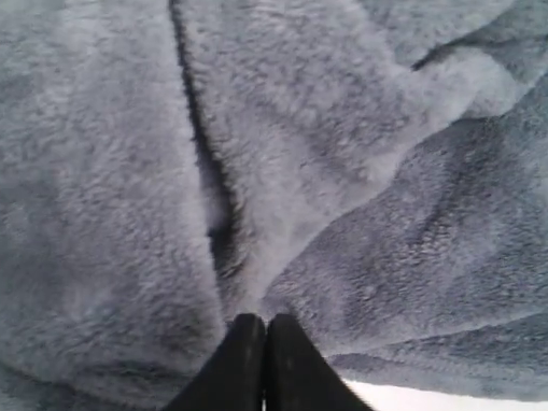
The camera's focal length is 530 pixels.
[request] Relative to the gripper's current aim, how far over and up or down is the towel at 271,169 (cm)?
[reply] 0.3 cm to the right, 3.7 cm up
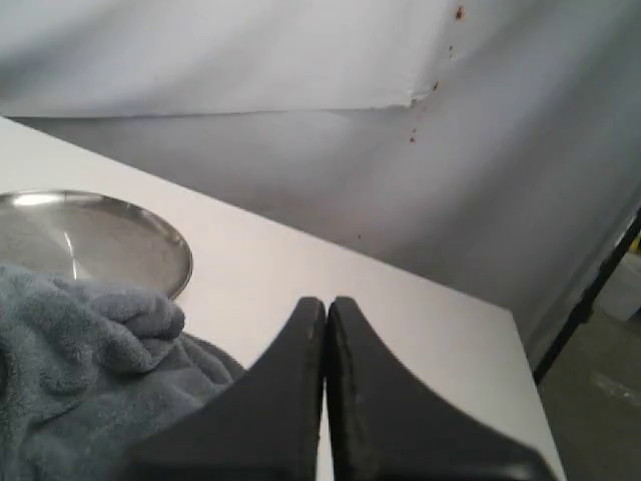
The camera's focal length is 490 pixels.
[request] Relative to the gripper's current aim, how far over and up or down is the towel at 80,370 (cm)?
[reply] 17.1 cm to the left, 15.2 cm down
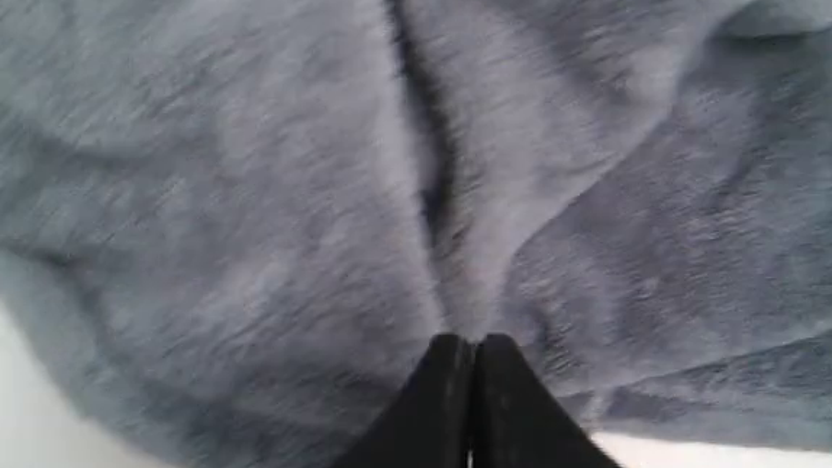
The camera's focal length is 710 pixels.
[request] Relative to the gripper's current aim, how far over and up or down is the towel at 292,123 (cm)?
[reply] 3.7 cm to the left, 4.1 cm up
